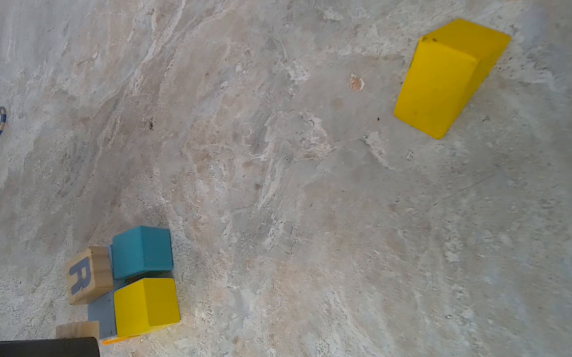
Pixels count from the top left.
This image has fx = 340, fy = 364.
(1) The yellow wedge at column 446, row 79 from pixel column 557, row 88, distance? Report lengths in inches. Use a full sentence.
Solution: The distance from the yellow wedge at column 446, row 79 to pixel column 557, row 88 is 2.0 in.
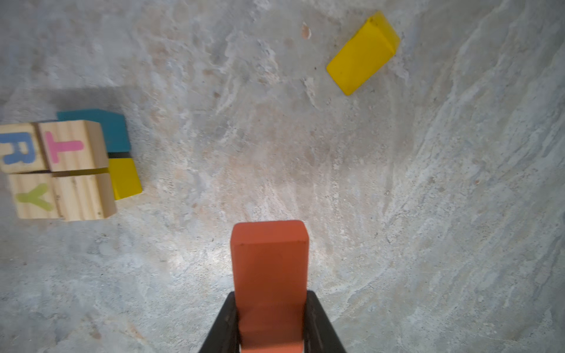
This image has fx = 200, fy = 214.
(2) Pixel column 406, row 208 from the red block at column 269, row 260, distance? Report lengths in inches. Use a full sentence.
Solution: The distance from pixel column 406, row 208 to the red block at column 269, row 260 is 6.8 in.
